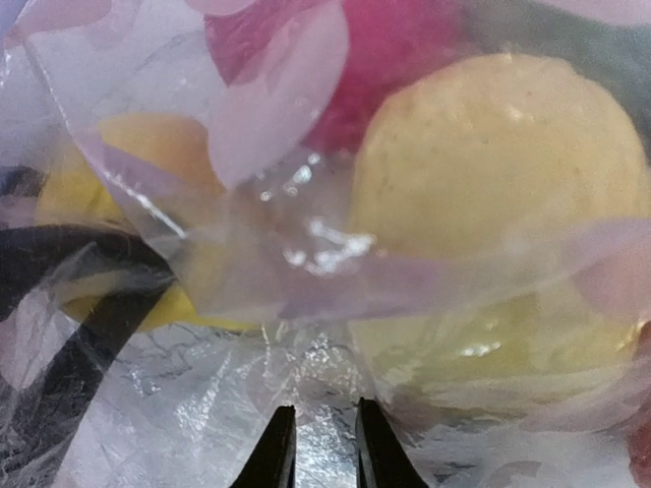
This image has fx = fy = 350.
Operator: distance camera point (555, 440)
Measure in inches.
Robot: 4 inches.
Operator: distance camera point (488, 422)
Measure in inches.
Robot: 4 inches.
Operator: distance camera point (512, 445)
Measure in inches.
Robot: 4 inches.
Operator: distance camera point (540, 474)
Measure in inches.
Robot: 4 inches.
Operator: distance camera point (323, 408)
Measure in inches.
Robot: 4 inches.
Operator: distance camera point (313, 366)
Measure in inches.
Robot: 5 inches.
